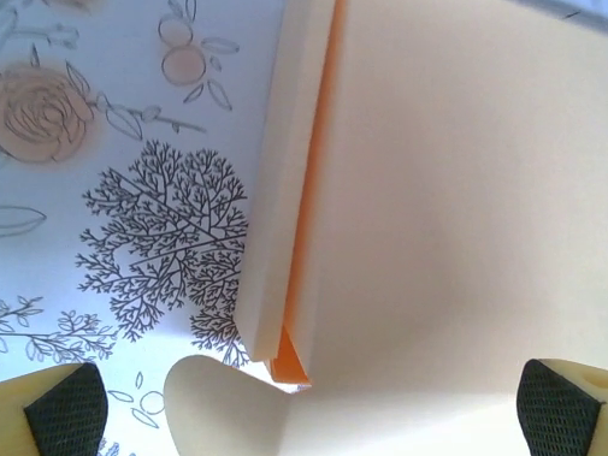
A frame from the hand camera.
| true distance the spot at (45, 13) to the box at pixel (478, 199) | 12.6 centimeters |
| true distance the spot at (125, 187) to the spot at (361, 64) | 7.6 centimeters |
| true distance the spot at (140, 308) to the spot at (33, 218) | 3.9 centimeters |
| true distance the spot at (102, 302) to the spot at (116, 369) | 2.1 centimeters |
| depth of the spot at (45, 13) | 12.5 centimeters |
